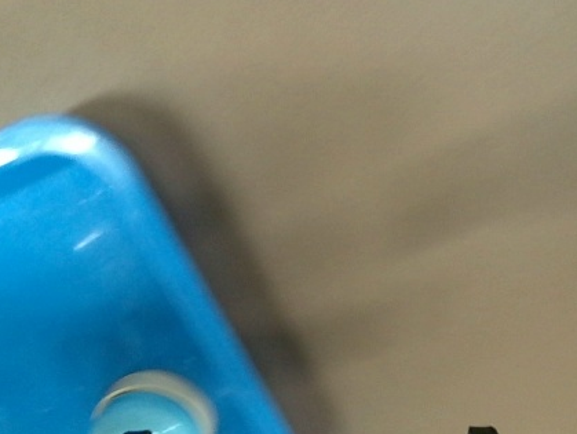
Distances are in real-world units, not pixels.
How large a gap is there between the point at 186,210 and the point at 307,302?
0.075 metres

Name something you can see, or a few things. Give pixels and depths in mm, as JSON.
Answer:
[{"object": "tray", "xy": [28, 256], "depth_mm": 280}]

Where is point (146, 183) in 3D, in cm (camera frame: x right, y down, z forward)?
(-6.6, -1.5, 26.0)

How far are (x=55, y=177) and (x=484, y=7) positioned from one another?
0.673 ft

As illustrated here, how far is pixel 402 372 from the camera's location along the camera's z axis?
0.276 metres

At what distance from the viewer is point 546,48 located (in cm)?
21.4

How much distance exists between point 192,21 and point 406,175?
0.372 ft

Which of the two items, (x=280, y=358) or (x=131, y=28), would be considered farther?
(x=280, y=358)

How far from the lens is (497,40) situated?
0.216m

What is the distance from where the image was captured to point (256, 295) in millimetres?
272

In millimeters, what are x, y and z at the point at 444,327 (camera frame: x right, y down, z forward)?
(80, 56, 264)

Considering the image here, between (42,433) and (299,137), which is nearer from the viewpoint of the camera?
(299,137)

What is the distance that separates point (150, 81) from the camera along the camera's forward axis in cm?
24.4

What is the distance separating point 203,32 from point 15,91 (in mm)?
91

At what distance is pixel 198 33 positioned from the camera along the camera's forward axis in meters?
0.234

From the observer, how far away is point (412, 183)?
0.242m

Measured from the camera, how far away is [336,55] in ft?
0.748

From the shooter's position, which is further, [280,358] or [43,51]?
[280,358]
